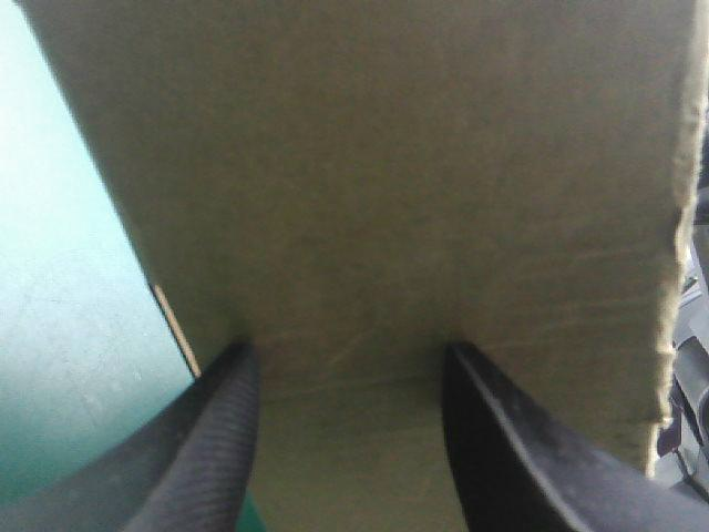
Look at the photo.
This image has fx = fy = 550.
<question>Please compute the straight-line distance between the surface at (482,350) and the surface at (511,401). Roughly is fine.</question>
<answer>The segment joining the surface at (482,350) and the surface at (511,401) has a length of 29 mm.</answer>
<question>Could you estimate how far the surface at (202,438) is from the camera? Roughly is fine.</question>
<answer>The camera sees the surface at (202,438) at a depth of 81 mm.</answer>
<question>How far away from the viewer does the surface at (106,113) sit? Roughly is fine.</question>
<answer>The camera sees the surface at (106,113) at a depth of 101 mm.</answer>
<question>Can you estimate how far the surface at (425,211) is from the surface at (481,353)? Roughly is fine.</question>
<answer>From the surface at (481,353) to the surface at (425,211) it is 31 mm.</answer>
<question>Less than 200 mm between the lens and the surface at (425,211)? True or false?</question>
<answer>True.</answer>
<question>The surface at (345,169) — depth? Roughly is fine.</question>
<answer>The photo places the surface at (345,169) at a depth of 104 mm.</answer>
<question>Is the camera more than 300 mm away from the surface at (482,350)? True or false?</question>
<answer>False.</answer>
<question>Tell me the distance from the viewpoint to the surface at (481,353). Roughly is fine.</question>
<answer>In camera coordinates, the surface at (481,353) has a depth of 110 mm.</answer>
